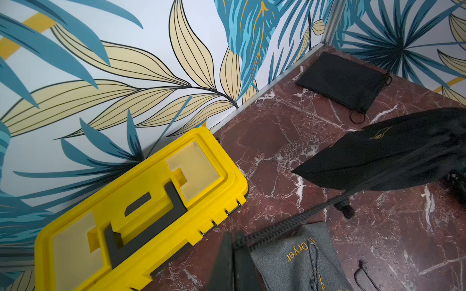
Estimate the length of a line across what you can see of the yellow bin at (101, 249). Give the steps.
Actual size ≈ 16.4 cm
Edge pixels: (107, 185), (161, 264)
Apparent size = √((161 − 107)² + (264 − 185)²) = 96 px
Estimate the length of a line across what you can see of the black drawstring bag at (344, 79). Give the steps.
Actual size ≈ 25.0 cm
Edge pixels: (315, 60), (374, 99)
Apparent size = √((374 − 315)² + (99 − 60)²) = 71 px
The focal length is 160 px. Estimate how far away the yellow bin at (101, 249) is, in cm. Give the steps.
Depth = focal length × actual size ÷ apparent size = 160 × 16.4 ÷ 96 = 27.3 cm
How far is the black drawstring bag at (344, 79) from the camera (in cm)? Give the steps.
Depth = focal length × actual size ÷ apparent size = 160 × 25.0 ÷ 71 = 56.3 cm
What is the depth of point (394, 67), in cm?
63.4
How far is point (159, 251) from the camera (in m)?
0.26
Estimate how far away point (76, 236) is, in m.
0.27
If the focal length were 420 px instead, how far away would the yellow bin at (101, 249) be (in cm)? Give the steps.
Depth = focal length × actual size ÷ apparent size = 420 × 16.4 ÷ 96 = 71.7 cm
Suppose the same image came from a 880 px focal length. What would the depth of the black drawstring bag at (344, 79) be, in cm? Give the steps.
Depth = focal length × actual size ÷ apparent size = 880 × 25.0 ÷ 71 = 309.9 cm
